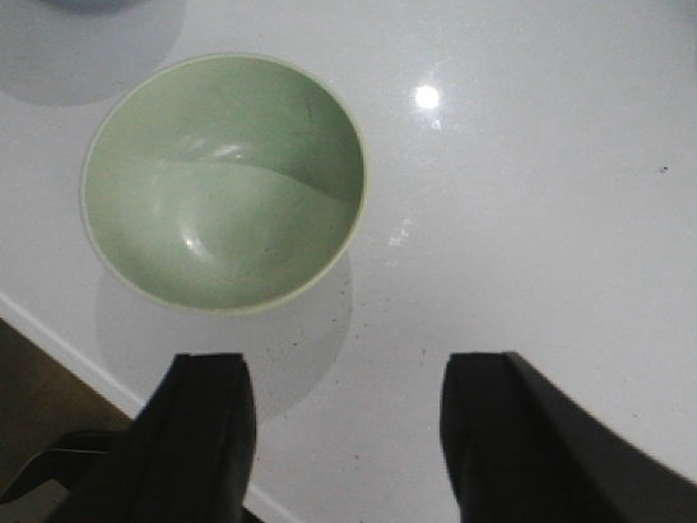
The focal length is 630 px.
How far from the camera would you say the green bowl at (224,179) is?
About 33.9 cm.

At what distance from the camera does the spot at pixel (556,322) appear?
About 33.0 cm from the camera.

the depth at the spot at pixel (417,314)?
It's about 33.1 cm away.

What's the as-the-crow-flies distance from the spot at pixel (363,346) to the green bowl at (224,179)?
Best guess: 11.7 cm.

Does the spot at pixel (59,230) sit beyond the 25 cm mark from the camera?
Yep

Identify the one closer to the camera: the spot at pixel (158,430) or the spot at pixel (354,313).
Pretty sure it's the spot at pixel (158,430).

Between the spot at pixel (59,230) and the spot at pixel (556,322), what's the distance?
Estimated: 27.2 cm.

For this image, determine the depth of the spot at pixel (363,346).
Depth: 32.6 cm.

